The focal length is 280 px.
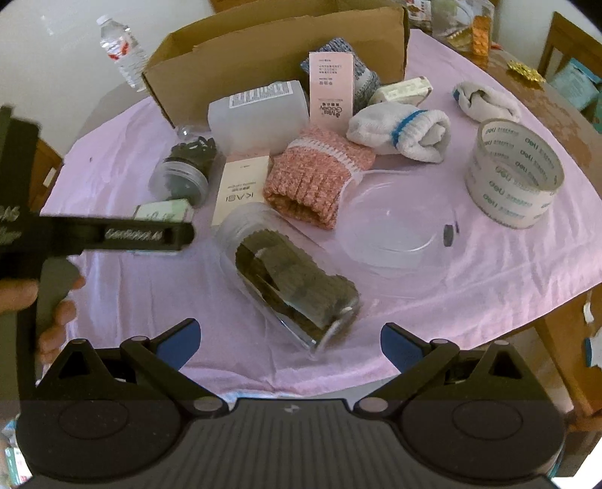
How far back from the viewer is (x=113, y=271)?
215 mm

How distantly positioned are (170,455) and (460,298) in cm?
17.0

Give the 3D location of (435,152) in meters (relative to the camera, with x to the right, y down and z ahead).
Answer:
(0.107, -0.084, 0.190)

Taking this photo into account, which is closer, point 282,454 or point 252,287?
point 282,454

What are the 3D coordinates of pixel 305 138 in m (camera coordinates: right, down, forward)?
(0.003, -0.089, 0.193)

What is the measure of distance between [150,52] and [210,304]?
0.54 m

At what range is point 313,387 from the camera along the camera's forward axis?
14.9 cm

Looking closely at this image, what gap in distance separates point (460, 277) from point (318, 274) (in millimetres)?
94

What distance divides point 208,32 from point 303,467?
0.49m

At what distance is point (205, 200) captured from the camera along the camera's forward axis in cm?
22.7

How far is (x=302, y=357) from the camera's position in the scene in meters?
0.16

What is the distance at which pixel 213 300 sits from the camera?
18.5 cm

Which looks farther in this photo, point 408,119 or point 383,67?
point 383,67

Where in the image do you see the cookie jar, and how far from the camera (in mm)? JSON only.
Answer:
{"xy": [290, 278], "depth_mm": 146}

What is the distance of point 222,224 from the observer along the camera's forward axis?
17.5 centimetres

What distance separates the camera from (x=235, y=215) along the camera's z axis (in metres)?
0.18

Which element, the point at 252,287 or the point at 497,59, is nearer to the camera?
the point at 252,287

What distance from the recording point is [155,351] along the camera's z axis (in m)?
0.09
